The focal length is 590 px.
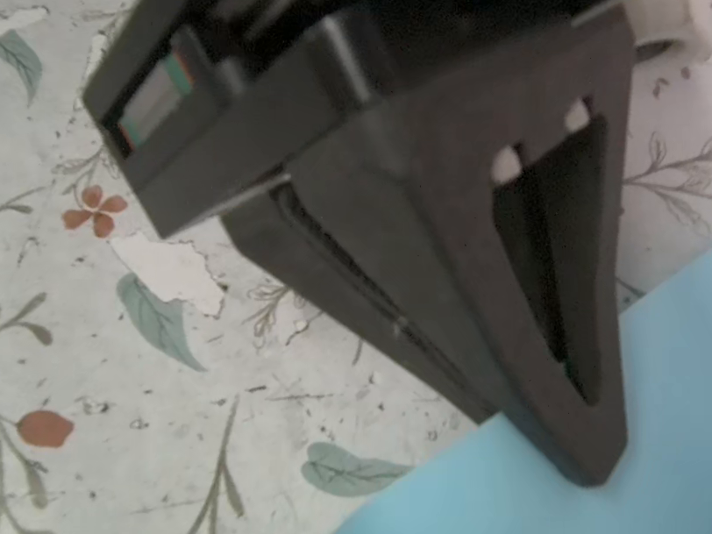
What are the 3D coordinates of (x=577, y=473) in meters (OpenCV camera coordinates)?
(0.042, 0.036, 0.104)

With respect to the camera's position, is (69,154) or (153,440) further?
(69,154)

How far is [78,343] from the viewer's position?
0.152 meters

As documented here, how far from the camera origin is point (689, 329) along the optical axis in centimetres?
14.3

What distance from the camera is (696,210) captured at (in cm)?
16.7

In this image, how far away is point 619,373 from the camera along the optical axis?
0.108 m

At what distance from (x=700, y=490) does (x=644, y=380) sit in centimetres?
2.7

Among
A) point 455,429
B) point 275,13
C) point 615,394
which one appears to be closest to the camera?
point 275,13

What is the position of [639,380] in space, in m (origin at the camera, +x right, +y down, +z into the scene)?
(0.071, 0.026, 0.136)

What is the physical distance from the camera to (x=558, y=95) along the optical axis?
8.7cm

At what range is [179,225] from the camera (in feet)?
0.343

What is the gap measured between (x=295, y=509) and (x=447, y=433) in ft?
0.123

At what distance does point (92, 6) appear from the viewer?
0.208 m

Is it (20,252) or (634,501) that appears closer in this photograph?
(634,501)

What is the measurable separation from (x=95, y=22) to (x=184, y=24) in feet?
0.477

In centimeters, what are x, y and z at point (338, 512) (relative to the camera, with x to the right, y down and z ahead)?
(-0.3, 5.1, 13.0)

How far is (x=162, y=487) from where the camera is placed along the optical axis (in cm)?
13.5

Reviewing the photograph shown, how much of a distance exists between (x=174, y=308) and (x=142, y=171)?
0.190 ft

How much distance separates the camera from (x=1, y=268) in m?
0.162

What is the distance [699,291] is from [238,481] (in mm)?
126

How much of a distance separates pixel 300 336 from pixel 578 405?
73 millimetres

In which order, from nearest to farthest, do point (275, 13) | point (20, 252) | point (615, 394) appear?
point (275, 13), point (615, 394), point (20, 252)
